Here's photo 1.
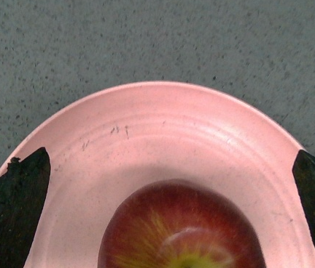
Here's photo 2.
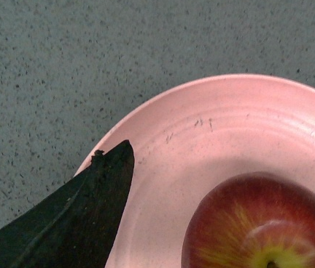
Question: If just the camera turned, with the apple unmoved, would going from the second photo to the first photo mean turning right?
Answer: yes

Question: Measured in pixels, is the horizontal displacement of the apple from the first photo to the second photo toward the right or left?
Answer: right

